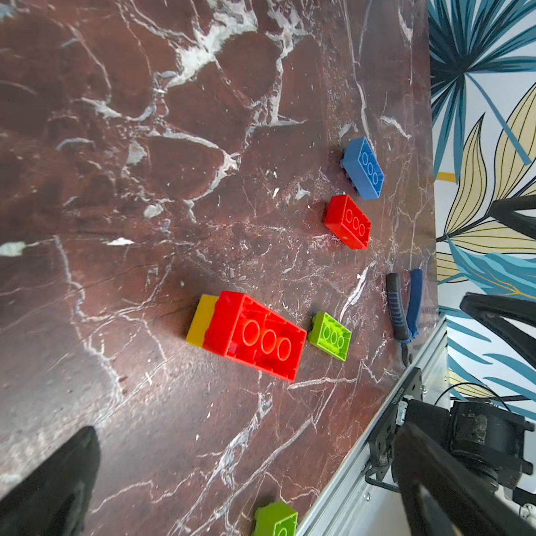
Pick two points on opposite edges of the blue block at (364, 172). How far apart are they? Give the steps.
Real span ≈ 7.0 cm
Edges: (349, 142), (377, 197)
Span in the image = √((377 - 349)² + (197 - 142)²) = 62 px
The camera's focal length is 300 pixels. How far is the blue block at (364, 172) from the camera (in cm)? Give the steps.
Distance = focal length · real span / span in the image = 300 · 7.0 / 62 = 33.9 cm
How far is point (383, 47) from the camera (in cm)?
41.7
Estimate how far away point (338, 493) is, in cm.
36.0
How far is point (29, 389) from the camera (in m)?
0.144
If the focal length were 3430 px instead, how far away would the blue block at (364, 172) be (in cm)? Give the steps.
Distance = focal length · real span / span in the image = 3430 · 7.0 / 62 = 387.3 cm
